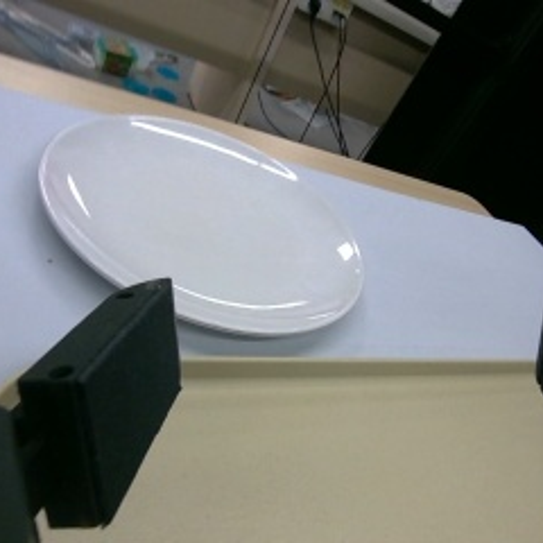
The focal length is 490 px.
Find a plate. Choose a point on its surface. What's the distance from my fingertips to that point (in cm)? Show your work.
Where the fingertips would meet: at (363, 304), depth ≈ 11.4 cm
Plate: at (173, 204), depth ≈ 31.7 cm
Ahead = object depth - fingertip depth = 31.7 - 11.4 = 20.3 cm
Right of the fingertips ≈ -10.5 cm
Down from the fingertips ≈ -5.1 cm
Distance = sqrt(ahead^2 + right^2 + down^2) = sqrt(20.3^2 + (-10.5)^2 + (-5.1)^2) = 23.4 cm
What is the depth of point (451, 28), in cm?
119.6
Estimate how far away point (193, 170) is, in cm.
35.6
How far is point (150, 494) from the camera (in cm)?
17.9
